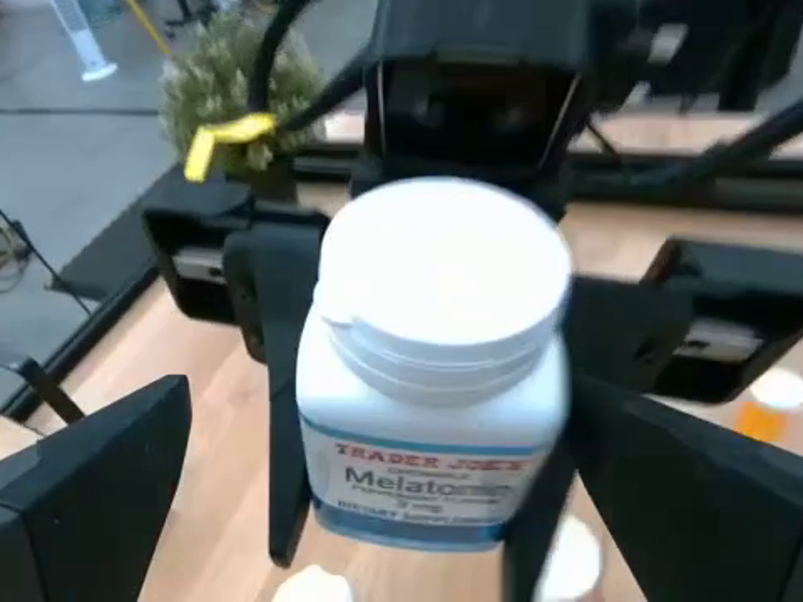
After a quarter turn clockwise of the image, which of the white bottle at pixel (430, 370) or the white cap at pixel (445, 256) lies closer to the left edge? Answer: the white bottle
Cutting away the image from the bottom up, is the white cap at pixel (445, 256) gone before the white bottle at pixel (430, 370)? Answer: no
